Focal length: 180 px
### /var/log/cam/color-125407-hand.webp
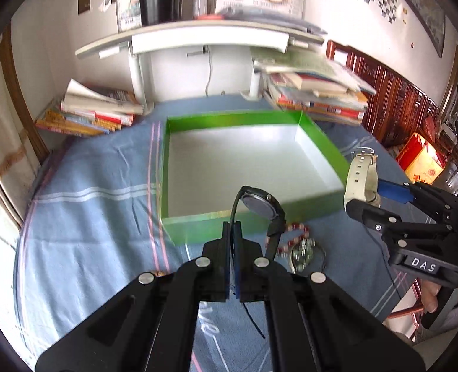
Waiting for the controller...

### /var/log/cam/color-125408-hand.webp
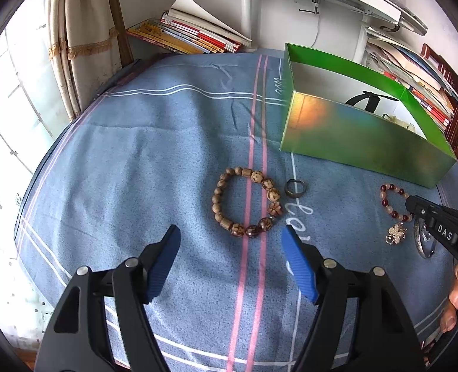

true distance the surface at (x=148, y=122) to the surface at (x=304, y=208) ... 22.5 centimeters
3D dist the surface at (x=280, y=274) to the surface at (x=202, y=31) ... 48.5 centimeters
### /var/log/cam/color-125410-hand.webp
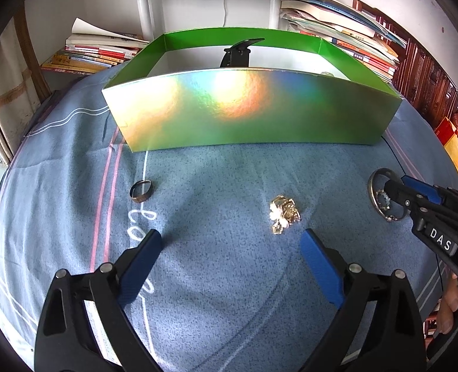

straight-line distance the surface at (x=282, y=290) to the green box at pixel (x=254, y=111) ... 12.9 centimeters
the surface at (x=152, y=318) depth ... 8.7 centimeters
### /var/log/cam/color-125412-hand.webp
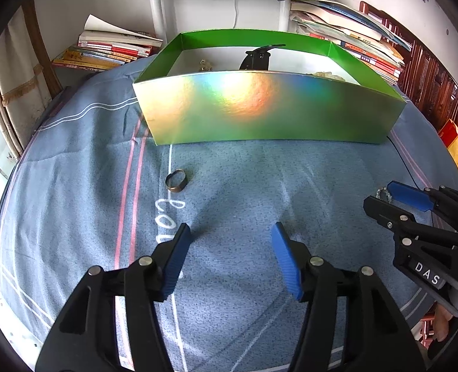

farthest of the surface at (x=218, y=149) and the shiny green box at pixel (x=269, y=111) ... the surface at (x=218, y=149)
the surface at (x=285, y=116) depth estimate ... 14.5 centimeters
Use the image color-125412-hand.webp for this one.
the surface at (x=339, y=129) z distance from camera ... 15.6 centimeters
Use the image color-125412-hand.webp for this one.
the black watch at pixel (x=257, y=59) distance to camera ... 14.2 centimeters
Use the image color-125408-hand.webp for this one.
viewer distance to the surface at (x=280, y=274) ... 12.4 centimeters
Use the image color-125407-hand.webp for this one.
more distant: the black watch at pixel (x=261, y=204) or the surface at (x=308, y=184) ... the surface at (x=308, y=184)
